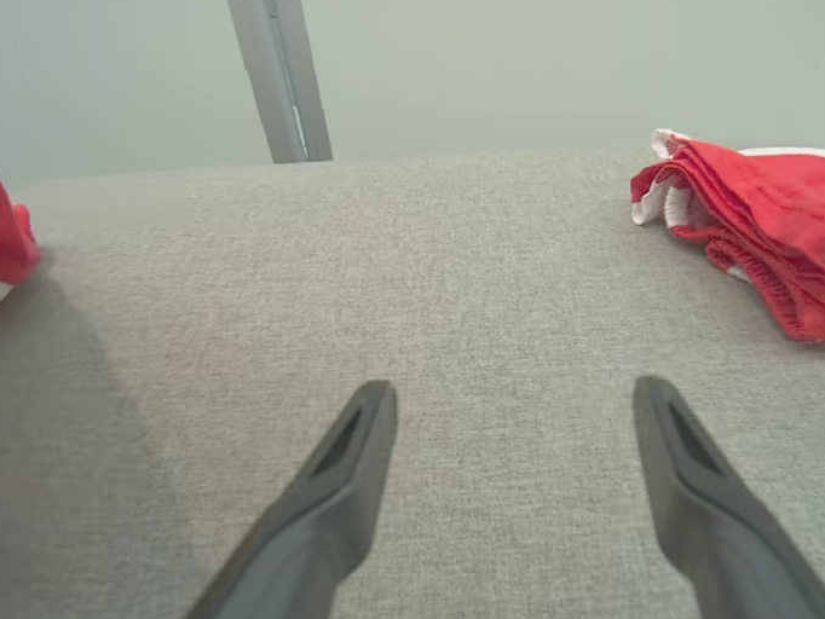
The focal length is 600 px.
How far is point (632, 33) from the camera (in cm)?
63.7
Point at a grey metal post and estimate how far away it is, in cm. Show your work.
Pixel: (271, 36)
Edge pixels: (238, 43), (307, 30)
Apparent size = sqrt((307 - 238)^2 + (43 - 30)^2) = 70 px
Actual size ≈ 7.4 cm
Distance = focal length * actual size / apparent size = 600 * 7.4 / 70 = 63.4 cm
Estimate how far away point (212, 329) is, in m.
0.24
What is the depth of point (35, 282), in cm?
27.5
